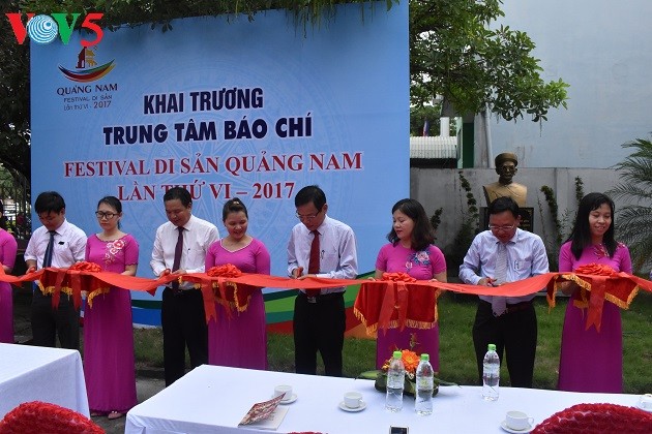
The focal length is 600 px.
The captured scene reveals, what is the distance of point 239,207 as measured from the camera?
13.0 ft

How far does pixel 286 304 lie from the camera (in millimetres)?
6207

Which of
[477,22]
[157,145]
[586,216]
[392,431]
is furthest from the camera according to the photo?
[477,22]

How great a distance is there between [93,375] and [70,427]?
3124 mm

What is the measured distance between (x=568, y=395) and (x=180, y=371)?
2.68m

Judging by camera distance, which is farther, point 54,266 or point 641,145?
point 641,145

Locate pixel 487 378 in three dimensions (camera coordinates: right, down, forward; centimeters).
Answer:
(72, 72, 267)

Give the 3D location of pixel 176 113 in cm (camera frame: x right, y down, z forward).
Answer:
(-158, -110, 638)

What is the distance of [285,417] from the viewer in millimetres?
2412

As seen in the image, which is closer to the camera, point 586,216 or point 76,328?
point 586,216

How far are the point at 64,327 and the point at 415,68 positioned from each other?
5.17 metres

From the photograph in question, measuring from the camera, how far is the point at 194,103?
6.33m

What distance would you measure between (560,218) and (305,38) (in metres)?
5.23

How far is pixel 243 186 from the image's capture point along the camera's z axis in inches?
243

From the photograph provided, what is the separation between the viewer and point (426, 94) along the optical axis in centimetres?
891

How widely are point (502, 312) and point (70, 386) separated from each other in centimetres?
253

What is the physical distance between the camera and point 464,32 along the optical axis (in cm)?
741

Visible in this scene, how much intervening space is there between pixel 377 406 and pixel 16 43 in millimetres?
7232

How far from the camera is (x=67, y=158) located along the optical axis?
6.77m

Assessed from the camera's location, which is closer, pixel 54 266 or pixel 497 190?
pixel 54 266

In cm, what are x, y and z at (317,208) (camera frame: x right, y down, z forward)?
(-6, -6, 390)

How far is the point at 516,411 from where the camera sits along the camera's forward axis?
238cm

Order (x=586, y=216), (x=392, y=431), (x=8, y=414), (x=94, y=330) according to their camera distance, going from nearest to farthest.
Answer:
(x=8, y=414) → (x=392, y=431) → (x=586, y=216) → (x=94, y=330)
